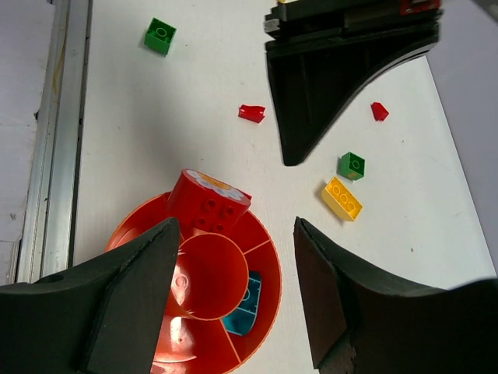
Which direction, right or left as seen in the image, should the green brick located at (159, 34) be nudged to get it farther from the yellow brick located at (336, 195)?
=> Left.
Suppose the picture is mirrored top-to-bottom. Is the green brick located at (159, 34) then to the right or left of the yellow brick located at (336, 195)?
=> Left.
